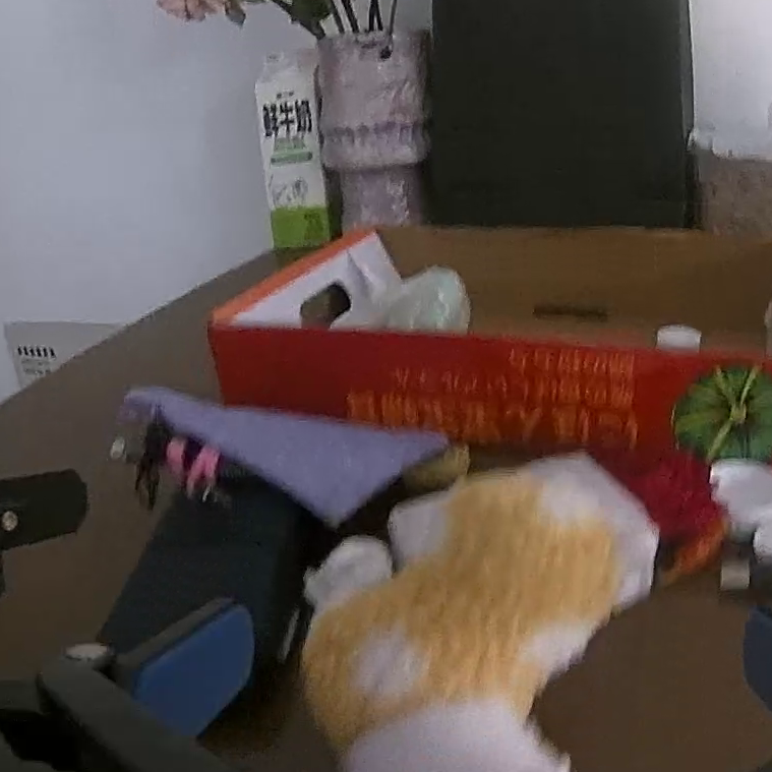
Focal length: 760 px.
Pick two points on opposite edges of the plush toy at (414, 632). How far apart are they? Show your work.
True size ~ 8.1 cm
Opposite edges: (310, 630), (591, 636)
Size in the image = sqrt((591 - 310)**2 + (636 - 630)**2) = 281 px
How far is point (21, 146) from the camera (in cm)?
105.1
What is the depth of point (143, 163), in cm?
99.4
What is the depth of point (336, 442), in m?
0.353
